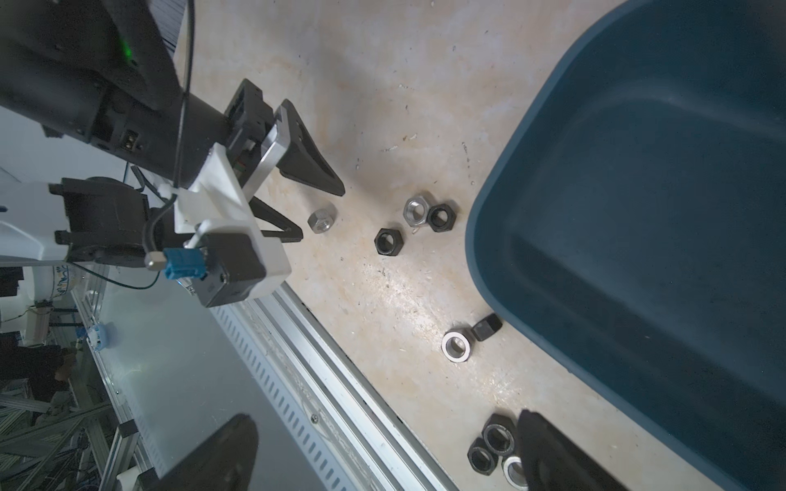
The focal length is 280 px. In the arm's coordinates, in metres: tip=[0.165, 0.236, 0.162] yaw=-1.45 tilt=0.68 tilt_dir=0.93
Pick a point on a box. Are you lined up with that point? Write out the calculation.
Box: pixel (638, 212)
Going straight down, the gripper lands at: (480, 328)
Offset right in the image ≈ 0.095 m
Offset up in the image ≈ 0.079 m
Image right, in the arm's axes = (cos(yaw), sin(yaw)) = (cos(-1.45), sin(-1.45)) = (0.121, -0.993)
Image up, in the arm's axes = (-sin(yaw), cos(yaw)) = (0.993, 0.121)
Move = offset right · image right + offset up · image up = 0.095 · (0.121, -0.993) + 0.079 · (0.993, 0.121) = (0.090, -0.085) m
New position = tip + move = (0.165, 0.236) + (0.090, -0.085) = (0.255, 0.151) m
Distance to move = √(0.090² + (-0.085)²) = 0.124 m
Lined up (within 0.02 m)? 0.124 ≥ 0.02, so no
